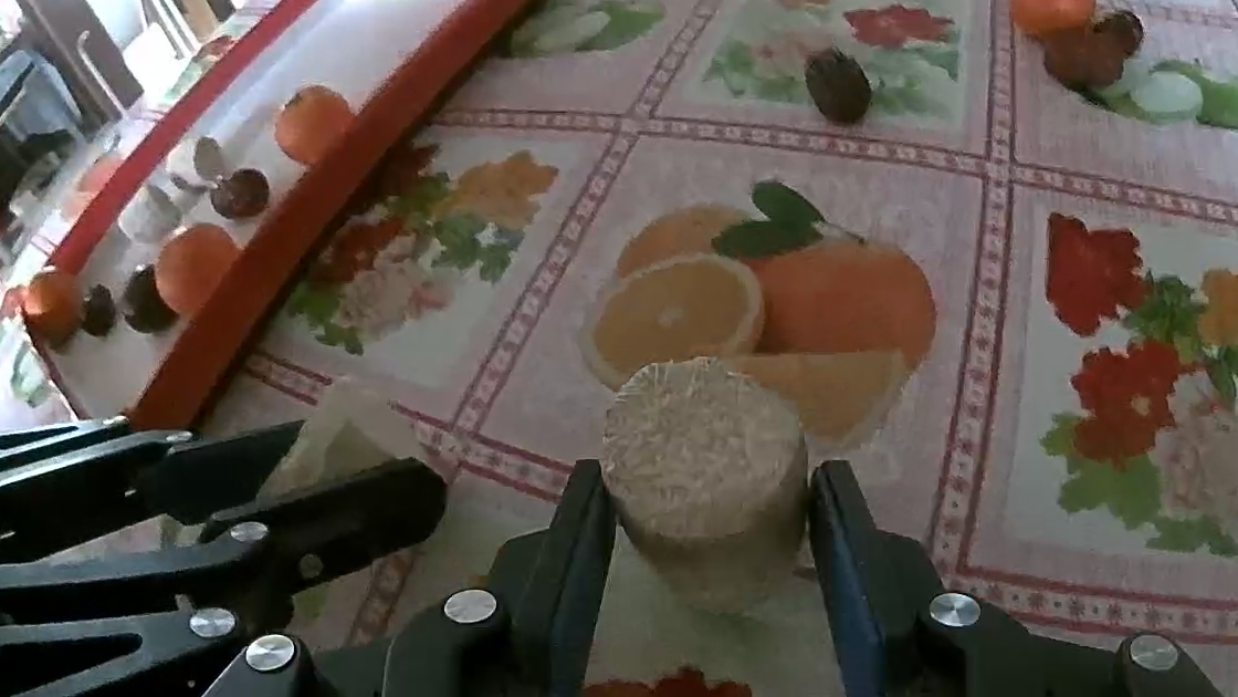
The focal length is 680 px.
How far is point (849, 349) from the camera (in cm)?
16.5
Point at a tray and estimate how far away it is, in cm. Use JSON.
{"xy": [398, 18], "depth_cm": 33.2}
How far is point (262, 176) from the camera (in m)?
0.243
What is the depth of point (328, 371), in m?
0.191
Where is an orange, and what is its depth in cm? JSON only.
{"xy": [686, 308], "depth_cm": 18.1}
